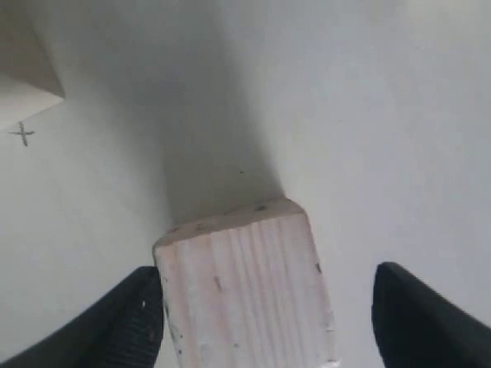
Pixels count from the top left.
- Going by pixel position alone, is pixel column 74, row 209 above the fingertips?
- Yep.
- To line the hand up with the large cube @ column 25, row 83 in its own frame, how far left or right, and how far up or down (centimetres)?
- The sideways and vertical offset from the gripper's axis to the large cube @ column 25, row 83 is 7.7 cm to the left and 5.7 cm up.
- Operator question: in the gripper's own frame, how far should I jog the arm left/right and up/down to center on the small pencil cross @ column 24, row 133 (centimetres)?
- Move 9.6 cm to the left and 3.5 cm up.
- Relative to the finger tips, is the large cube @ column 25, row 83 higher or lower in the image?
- The large cube @ column 25, row 83 is higher in the image.
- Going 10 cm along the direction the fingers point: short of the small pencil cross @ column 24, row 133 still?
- Nope
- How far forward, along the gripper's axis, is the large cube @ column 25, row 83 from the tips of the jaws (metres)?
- 0.034 m along the approach axis.
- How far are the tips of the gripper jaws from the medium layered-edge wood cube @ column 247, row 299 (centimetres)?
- It's 0.6 cm.
